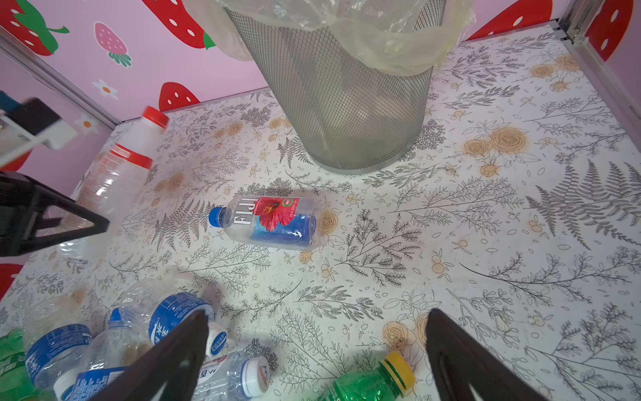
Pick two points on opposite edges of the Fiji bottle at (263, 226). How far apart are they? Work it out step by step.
Physical size ≈ 6.2 cm
Edge pixels: (263, 245), (265, 197)
Size in pixels = √((265 - 263)² + (245 - 197)²) = 48 px
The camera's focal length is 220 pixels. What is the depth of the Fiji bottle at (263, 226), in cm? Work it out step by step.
Distance from the camera = focal length · physical size / size in pixels = 220 · 6.2 / 48 = 28.4 cm
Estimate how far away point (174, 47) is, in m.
0.543
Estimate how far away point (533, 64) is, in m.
0.364
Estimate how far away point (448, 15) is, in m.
0.194
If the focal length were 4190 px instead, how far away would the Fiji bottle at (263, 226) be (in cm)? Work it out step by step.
Distance from the camera = focal length · physical size / size in pixels = 4190 · 6.2 / 48 = 541.2 cm
